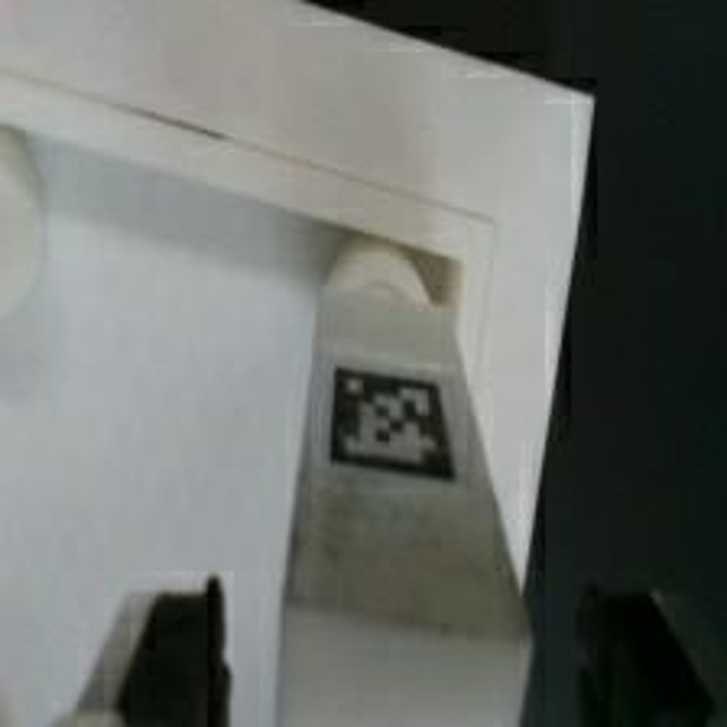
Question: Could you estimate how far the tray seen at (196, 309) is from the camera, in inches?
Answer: Roughly 6.0 in from the viewpoint.

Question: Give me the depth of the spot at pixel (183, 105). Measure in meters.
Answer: 0.120 m or so.

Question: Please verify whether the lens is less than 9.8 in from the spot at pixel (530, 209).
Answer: Yes.

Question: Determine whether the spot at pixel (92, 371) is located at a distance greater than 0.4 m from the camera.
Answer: No.

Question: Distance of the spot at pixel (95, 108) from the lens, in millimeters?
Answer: Maybe 119 mm.

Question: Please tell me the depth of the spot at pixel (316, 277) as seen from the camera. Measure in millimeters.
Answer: Roughly 153 mm from the viewpoint.

